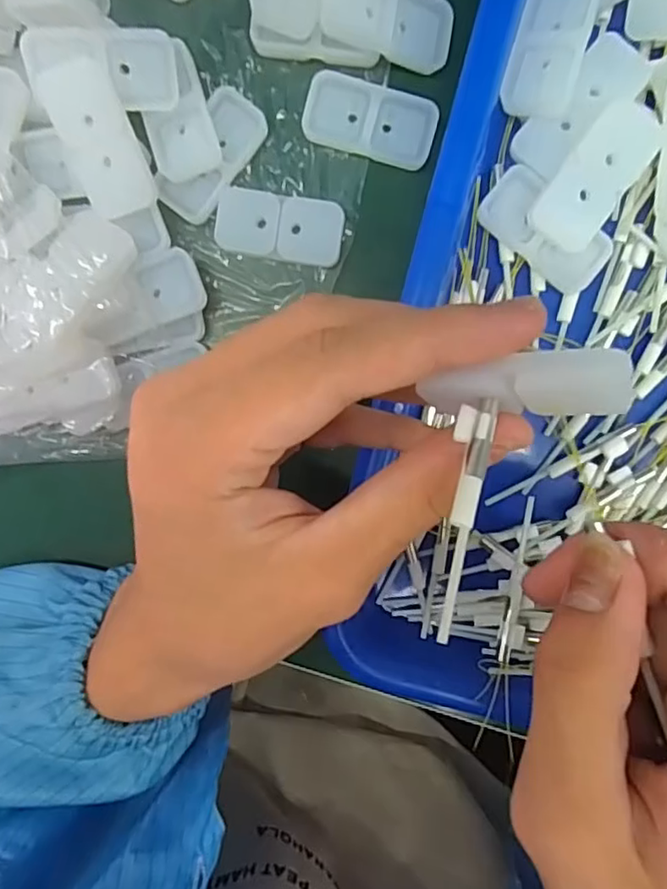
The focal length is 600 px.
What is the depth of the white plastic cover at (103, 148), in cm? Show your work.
Opposite edges: (62, 62), (130, 214)
True span ≈ 5.6 cm
Apparent span = √((130 - 62)² + (214 - 62)²) = 167 px
Depth = focal length · true span / apparent span = 600 · 5.6 / 167 = 20.1 cm
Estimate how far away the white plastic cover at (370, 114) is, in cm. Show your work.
Opposite edges: (305, 102), (433, 139)
True span ≈ 4.9 cm
Apparent span = √((433 - 305)² + (139 - 102)²) = 133 px
Depth = focal length · true span / apparent span = 600 · 4.9 / 133 = 22.1 cm
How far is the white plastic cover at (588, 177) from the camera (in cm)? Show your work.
Opposite edges: (647, 107), (546, 240)
True span ≈ 5.6 cm
Apparent span = √((647 - 546)² + (240 - 107)²) = 167 px
Depth = focal length · true span / apparent span = 600 · 5.6 / 167 = 20.1 cm
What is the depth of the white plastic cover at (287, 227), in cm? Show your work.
Opposite edges: (215, 218), (343, 238)
True span ≈ 4.8 cm
Apparent span = √((343 - 215)² + (238 - 218)²) = 130 px
Depth = focal length · true span / apparent span = 600 · 4.8 / 130 = 22.2 cm
